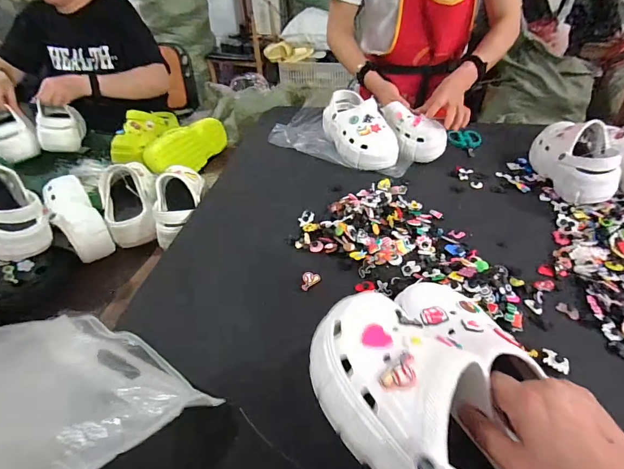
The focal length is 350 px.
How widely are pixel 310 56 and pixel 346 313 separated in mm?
2505

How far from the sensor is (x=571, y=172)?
658 millimetres

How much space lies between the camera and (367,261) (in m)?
0.589

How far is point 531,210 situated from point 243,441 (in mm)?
680

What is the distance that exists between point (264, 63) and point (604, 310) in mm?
2620

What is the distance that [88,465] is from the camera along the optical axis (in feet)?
1.048

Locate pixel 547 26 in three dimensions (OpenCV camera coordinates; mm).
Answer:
(1317, -1151, 1952)

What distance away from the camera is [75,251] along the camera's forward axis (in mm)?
723

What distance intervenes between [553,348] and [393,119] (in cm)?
58.4

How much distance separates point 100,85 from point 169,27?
1.659m

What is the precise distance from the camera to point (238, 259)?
2.151 ft

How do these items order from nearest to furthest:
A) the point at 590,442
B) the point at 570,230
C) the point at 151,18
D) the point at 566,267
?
1. the point at 590,442
2. the point at 566,267
3. the point at 570,230
4. the point at 151,18

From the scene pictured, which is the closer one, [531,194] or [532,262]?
[532,262]

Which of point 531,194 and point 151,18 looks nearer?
point 531,194

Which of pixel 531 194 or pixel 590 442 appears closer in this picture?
pixel 590 442

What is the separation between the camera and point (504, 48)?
0.815 metres

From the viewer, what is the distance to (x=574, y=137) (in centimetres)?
69.5

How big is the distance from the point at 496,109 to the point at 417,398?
6.976ft

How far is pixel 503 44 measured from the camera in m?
0.811

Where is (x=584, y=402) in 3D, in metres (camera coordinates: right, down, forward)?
(0.203, 0.125, 0.248)

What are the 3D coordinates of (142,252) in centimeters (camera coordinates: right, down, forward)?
(-37.1, 4.1, 80.4)

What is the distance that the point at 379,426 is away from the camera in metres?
0.277

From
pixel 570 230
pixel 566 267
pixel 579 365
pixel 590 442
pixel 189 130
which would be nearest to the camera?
pixel 590 442
